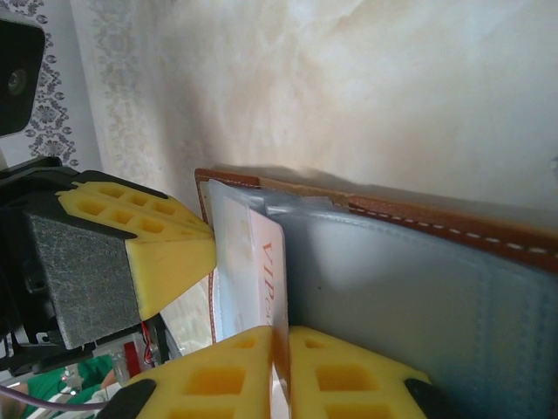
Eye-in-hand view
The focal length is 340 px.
How much further from the lens than pixel [398, 363] is pixel [209, 327] in centimetres?
14.2 cm
I want to know how far pixel [44, 26] is from the camera. (in centimetres)
56.0 cm
In the actual world, pixel [398, 363] is how far from pixel [276, 116] in centimetres?
7.1 cm
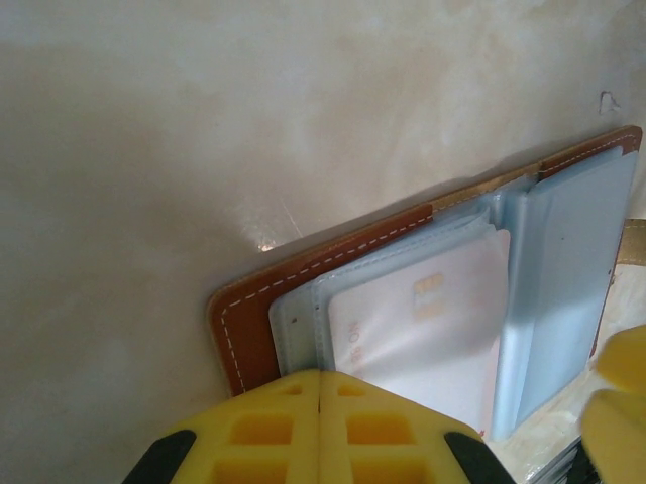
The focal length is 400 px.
How much further from the lens than pixel [248, 415] is pixel [516, 32] in centimetres?
2.4 cm
I want to know how far pixel [145, 367] is from the camera. (in centimetres)
7.3 cm
In the actual world, pixel [373, 349] is how far from pixel [252, 306] in centimetres?
3.3 cm
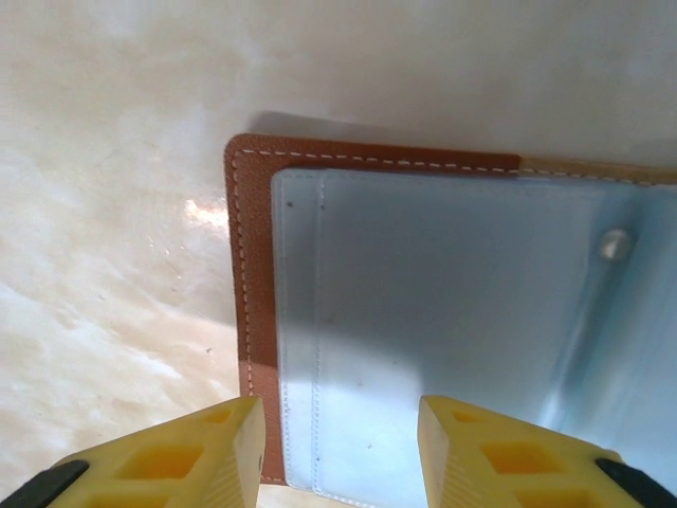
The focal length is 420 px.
How much further from the lens than pixel [164, 231] is pixel [170, 407] in centimetres?
2.9 cm
I want to know how far pixel [310, 46] is from the camera. (in centimetres)
7.8 cm
In the actual world, pixel [235, 140] is how far from pixel [310, 46] in centimetres?
2.5 cm
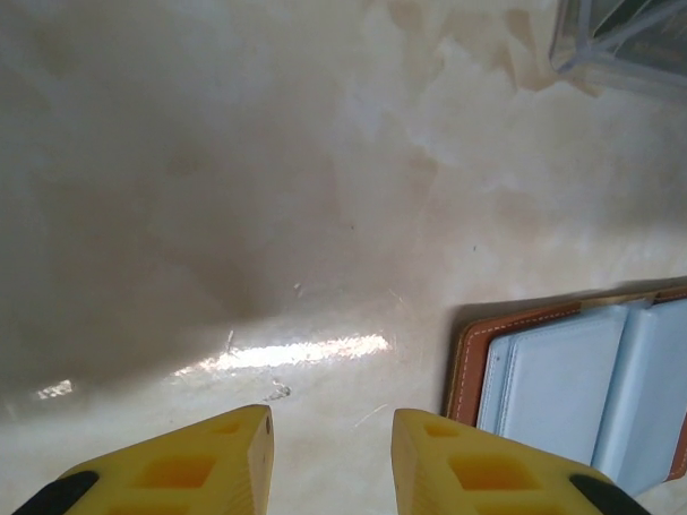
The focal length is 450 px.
I want to know how far pixel [464, 230] is from the camera. (in centimetres)
13.5 cm
In the actual world, pixel [581, 478] is how far from pixel [70, 54] in centimetres?
11.1 cm
